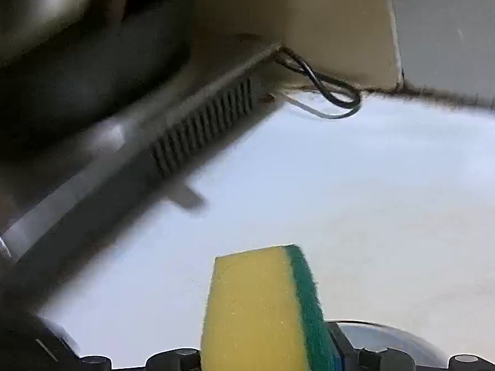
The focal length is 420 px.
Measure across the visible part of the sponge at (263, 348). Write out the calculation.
Physical size: about 3.0 cm
Opposite edges: (201, 354), (331, 343)
Apparent size = sqrt((331 - 201)^2 + (354 - 343)^2) = 130 px
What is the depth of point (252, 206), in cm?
35.0
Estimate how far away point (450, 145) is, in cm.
35.1
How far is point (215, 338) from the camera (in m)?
0.093
